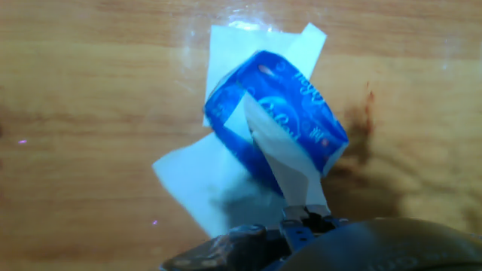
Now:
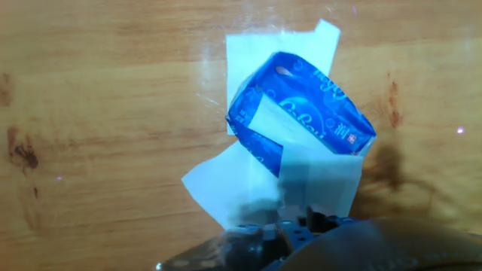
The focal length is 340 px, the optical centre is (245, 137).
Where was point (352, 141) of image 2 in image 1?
[324, 145]
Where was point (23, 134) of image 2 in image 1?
out of view
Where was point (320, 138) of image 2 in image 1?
[295, 139]
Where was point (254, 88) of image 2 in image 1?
[234, 83]
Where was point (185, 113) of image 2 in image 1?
[162, 99]
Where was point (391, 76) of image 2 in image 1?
[369, 86]
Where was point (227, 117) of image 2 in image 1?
[204, 109]
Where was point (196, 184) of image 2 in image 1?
[166, 172]
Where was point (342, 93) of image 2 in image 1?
[320, 98]
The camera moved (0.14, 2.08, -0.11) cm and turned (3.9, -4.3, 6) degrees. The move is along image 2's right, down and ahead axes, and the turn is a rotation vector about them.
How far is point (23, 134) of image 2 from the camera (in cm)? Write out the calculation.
Match in image 1: out of view, so can't triangulate
Depth by eye ≈ 42.2 cm
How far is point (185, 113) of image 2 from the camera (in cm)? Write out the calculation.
Match in image 1: (162, 99)
Lens distortion: small
Without the rotation = (162, 99) rotated by (-3.9, 4.3, -6) degrees = (187, 130)
Shift in y = 130 - 113 = 17 px
Pixels from centre = 130 - 137 = -7 px
Depth = (focal length × move down - pixels from centre × move ahead) / shift = (340 × 2.08 - (-7) × (-0.11)) / 17 = (707.2 - 0.77) / 17 = 706.43 / 17 = 41.6 cm
